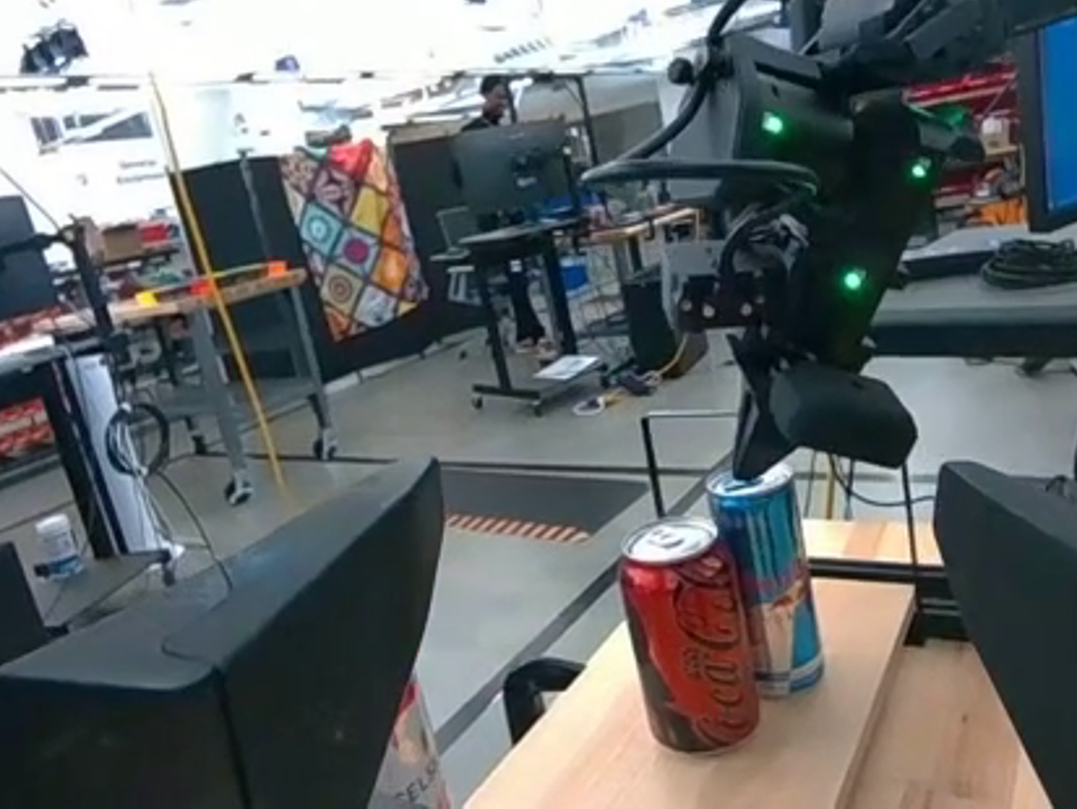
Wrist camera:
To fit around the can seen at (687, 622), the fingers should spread 62 millimetres.
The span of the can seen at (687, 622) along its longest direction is 132 millimetres.
